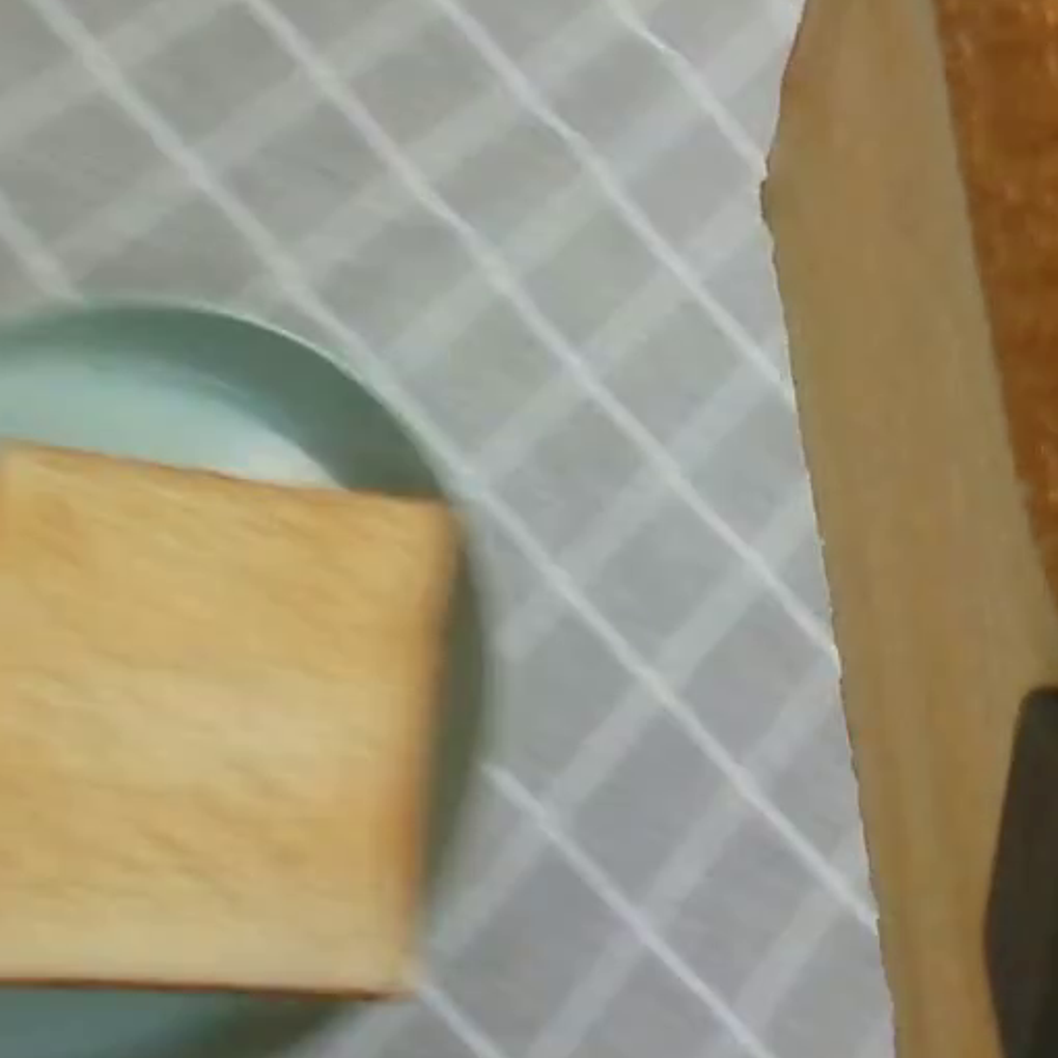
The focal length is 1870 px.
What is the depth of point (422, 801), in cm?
44.3
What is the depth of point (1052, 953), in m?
0.102
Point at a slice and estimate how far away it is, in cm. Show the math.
Pixel: (158, 778)
Edge pixels: (118, 984), (171, 468)
Apparent size = √((171 - 118)² + (984 - 468)²) = 519 px
Physical size ≈ 11.2 cm
Depth = focal length × physical size / apparent size = 1870 × 11.2 / 519 = 40.4 cm
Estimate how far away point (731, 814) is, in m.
0.500
